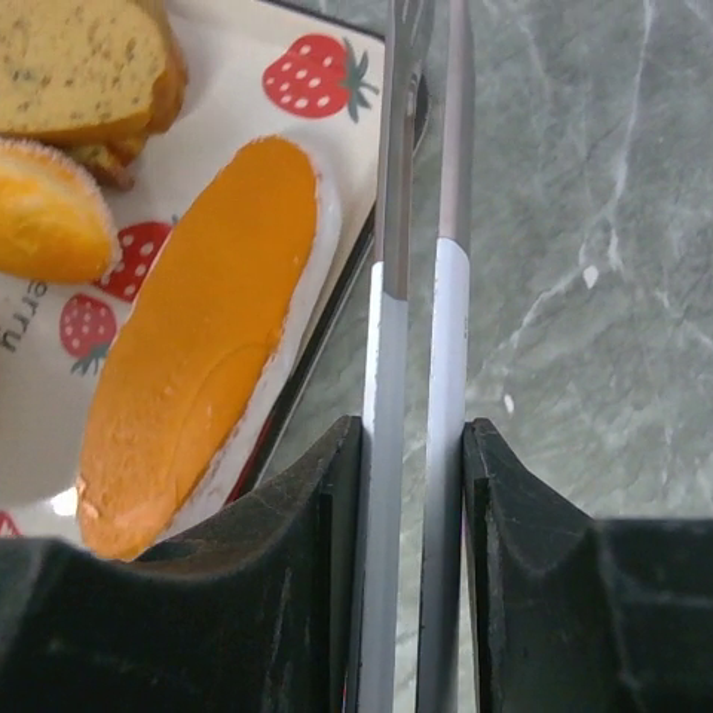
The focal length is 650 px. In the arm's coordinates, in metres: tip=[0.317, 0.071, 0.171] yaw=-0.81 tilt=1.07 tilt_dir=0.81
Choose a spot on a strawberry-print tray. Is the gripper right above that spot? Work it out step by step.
Strawberry-print tray: at (260, 45)
Spot straight below the gripper: (465, 458)
Offset right in the image ≈ -0.110 m
Offset up in the image ≈ 0.225 m
Image right, in the arm's axes = (cos(yaw), sin(yaw)) = (cos(-0.81), sin(-0.81)) = (0.689, -0.724)
Image up, in the arm's axes = (-sin(yaw), cos(yaw)) = (0.724, 0.689)
Move = offset right * image right + offset up * image up = -0.110 * (0.689, -0.724) + 0.225 * (0.724, 0.689) = (0.087, 0.235) m
New position = tip + move = (0.317, 0.071) + (0.087, 0.235) = (0.404, 0.306) m
Length of the move = sqrt(0.087^2 + 0.235^2) = 0.251 m
Lined up (within 0.02 m)? 0.251 >= 0.02, so no
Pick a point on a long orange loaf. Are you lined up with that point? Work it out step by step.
Long orange loaf: at (199, 334)
Spot straight below the gripper: (465, 458)
Offset right in the image ≈ -0.113 m
Offset up in the image ≈ 0.052 m
Image right, in the arm's axes = (cos(yaw), sin(yaw)) = (cos(-0.81), sin(-0.81)) = (0.689, -0.724)
Image up, in the arm's axes = (-sin(yaw), cos(yaw)) = (0.724, 0.689)
Move = offset right * image right + offset up * image up = -0.113 * (0.689, -0.724) + 0.052 * (0.724, 0.689) = (-0.040, 0.118) m
New position = tip + move = (0.317, 0.071) + (-0.040, 0.118) = (0.277, 0.189) m
Length of the move = sqrt((-0.040)^2 + 0.118^2) = 0.125 m
Lined up (within 0.02 m)? 0.125 >= 0.02, so no
